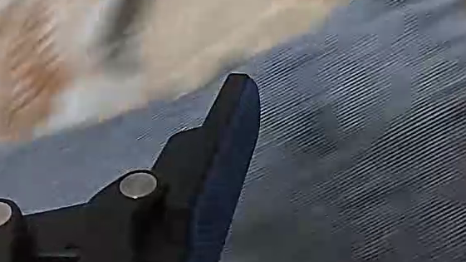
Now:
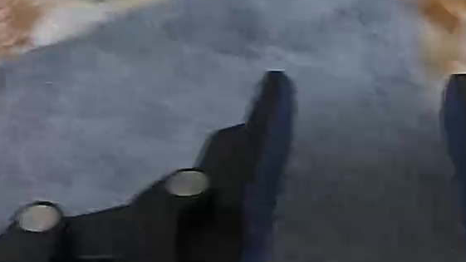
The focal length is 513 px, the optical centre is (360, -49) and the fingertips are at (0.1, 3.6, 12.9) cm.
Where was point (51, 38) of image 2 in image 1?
[81, 113]
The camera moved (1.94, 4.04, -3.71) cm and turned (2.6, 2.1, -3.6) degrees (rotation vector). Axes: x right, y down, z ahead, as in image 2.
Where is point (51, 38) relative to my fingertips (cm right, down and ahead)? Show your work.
In image 1: (81, 113)
Lens distortion: too large to triangulate
Depth by eye ≈ 28.6 cm
Right of the camera ≈ -20.1 cm
Down from the camera ≈ 5.7 cm
From the fingertips = (right, down, depth) − fingertips = (-20.1, 5.7, 28.6) − (0.1, 3.6, 12.9) = (-20.2, 2.1, 15.7) cm
Would closing now pinch that exact spot? no
